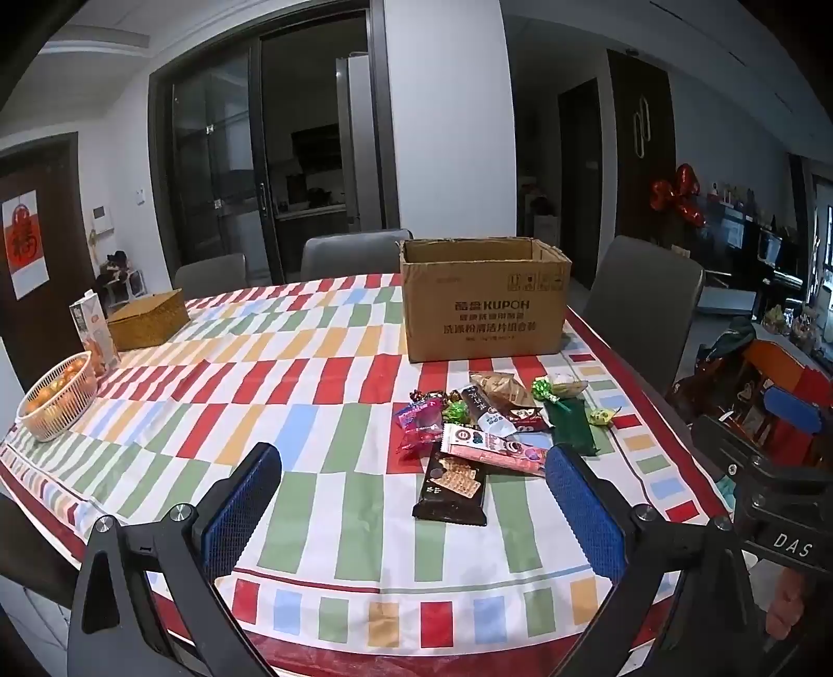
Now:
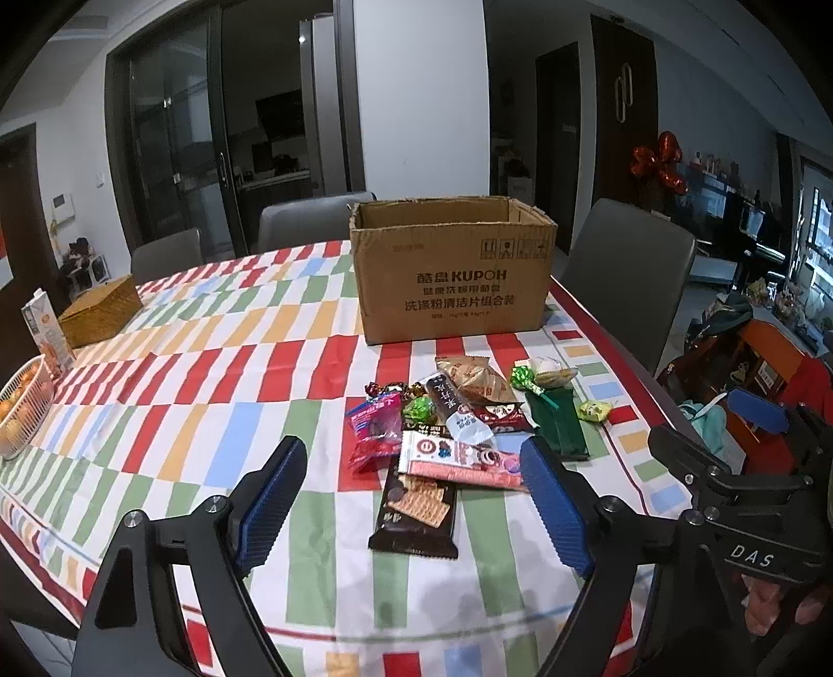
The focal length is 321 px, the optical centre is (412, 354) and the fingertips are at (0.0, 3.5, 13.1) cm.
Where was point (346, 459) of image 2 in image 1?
[394, 448]
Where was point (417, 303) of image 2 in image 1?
[454, 327]
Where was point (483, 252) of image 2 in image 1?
[509, 285]
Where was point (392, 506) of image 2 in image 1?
[434, 482]
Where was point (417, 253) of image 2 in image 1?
[455, 285]
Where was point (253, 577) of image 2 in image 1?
[306, 543]
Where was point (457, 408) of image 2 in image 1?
[487, 410]
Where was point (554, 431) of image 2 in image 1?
[567, 431]
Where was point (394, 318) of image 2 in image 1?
[434, 339]
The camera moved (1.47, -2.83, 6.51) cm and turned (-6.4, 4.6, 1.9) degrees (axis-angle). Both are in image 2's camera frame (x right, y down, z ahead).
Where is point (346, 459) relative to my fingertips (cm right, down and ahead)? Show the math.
Match in image 1: (394, 448)
Lens distortion: small
Corrected for the turn = (394, 448) rotated by (6.4, -4.6, -1.9) degrees = (371, 412)
Disparity in y = 412 − 459 = -47 px
Pixels from centre = 412 − 354 = 58 px
Depth = (focal length × move down − pixels from centre × move ahead) / disparity = (321 × (-2.83) − 58 × 6.51) / (-47) = (-908.43 − 377.58) / (-47) = -1286.01 / (-47) = 27.4 cm
Right of the camera ≈ -5.9 cm
Down from the camera ≈ 9.4 cm
From the fingertips = (right, down, depth) − fingertips = (-5.9, 9.4, 27.4) − (0.0, 3.5, 13.1) = (-5.9, 5.9, 14.3) cm
Between the fingers? no
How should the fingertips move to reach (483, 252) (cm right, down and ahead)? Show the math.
Match in image 1: (509, 285)
Lens distortion: small
Corrected for the turn = (509, 285) rotated by (6.4, -4.6, -1.9) degrees = (481, 245)
Disparity in y = 245 − 252 = -7 px, too small to triangulate
Depth ≈ 33.1 cm
Right of the camera ≈ 7.7 cm
Down from the camera ≈ -11.1 cm
From the fingertips = (right, down, depth) − fingertips = (7.7, -11.1, 33.1) − (0.0, 3.5, 13.1) = (7.7, -14.6, 20.0) cm
Between the fingers? no
